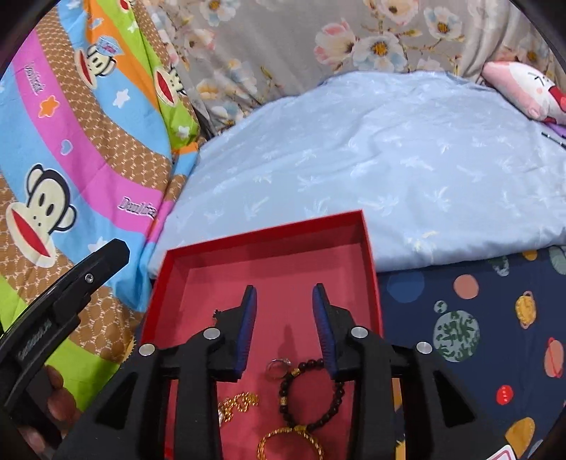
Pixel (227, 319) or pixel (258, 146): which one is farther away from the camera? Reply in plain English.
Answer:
Measured from the camera, the farther of pixel (227, 319) and pixel (258, 146) is pixel (258, 146).
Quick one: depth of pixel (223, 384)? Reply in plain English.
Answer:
Along the camera's viewing axis, pixel (223, 384) is 0.178 m out.
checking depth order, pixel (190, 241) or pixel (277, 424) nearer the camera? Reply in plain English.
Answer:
From the camera's viewpoint, the closer of pixel (190, 241) and pixel (277, 424) is pixel (277, 424).
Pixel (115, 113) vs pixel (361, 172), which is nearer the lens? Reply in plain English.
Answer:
Comparing how far pixel (115, 113) and pixel (361, 172) are from the camera, the nearer is pixel (361, 172).
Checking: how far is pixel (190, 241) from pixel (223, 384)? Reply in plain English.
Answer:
From pixel (190, 241) to pixel (223, 384) it is 0.229 m.
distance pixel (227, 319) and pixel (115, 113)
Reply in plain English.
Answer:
Straight-line distance, pixel (227, 319) to pixel (115, 113): 0.709 m.
